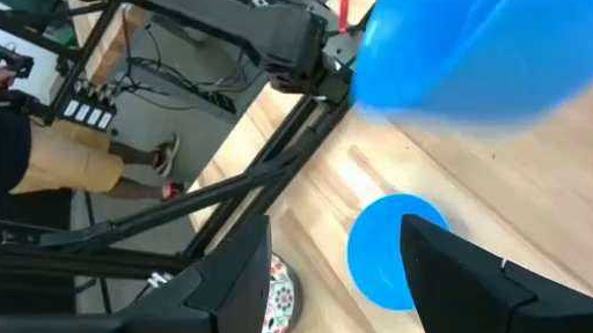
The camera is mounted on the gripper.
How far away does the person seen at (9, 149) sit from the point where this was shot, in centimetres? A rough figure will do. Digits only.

146

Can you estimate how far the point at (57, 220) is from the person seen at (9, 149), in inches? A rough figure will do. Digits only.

81

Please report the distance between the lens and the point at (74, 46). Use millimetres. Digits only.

1484

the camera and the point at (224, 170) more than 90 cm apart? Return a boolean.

false

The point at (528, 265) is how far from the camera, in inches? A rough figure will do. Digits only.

13

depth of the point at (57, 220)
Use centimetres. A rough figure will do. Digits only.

322

